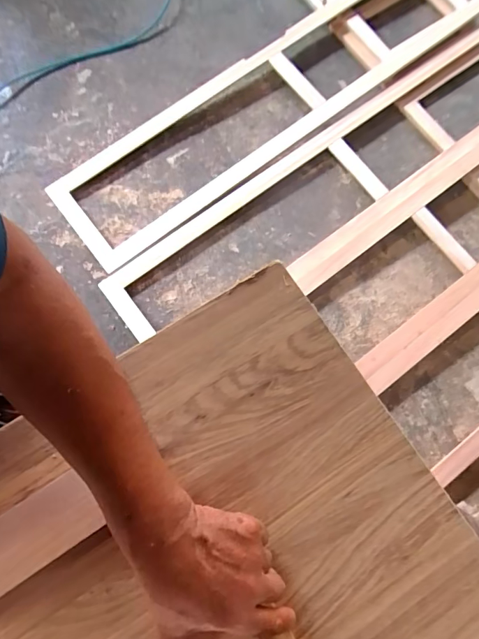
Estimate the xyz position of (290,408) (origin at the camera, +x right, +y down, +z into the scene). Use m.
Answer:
(0.054, 0.095, 0.425)

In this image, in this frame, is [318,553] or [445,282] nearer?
[318,553]

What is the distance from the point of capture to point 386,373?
1.27 m

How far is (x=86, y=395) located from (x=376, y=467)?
29.0 cm

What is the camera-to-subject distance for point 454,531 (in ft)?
1.29

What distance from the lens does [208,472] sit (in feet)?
1.34

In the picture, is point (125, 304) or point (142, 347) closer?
point (142, 347)

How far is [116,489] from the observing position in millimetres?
305

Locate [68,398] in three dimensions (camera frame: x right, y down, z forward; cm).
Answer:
(-12.3, 5.8, 30.1)

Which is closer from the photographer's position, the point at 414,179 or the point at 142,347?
the point at 142,347

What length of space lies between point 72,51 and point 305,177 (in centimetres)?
92.1

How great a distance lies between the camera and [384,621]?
37.2 centimetres

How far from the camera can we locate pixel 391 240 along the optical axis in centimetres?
138.3

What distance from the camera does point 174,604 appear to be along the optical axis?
31.0cm

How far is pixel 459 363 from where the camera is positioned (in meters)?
1.31

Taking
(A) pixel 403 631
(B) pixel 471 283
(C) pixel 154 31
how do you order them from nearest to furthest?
(A) pixel 403 631 → (B) pixel 471 283 → (C) pixel 154 31

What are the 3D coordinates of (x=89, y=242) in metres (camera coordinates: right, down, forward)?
(-0.500, -0.256, 1.387)

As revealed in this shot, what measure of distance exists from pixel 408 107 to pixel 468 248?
0.59 meters

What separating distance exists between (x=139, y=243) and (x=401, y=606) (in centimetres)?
122.5

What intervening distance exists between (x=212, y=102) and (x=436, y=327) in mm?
1104

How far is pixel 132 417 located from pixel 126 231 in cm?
118.1

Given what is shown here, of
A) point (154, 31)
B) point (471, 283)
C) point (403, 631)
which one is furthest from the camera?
point (154, 31)

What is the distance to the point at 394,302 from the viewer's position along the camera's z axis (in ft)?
4.46
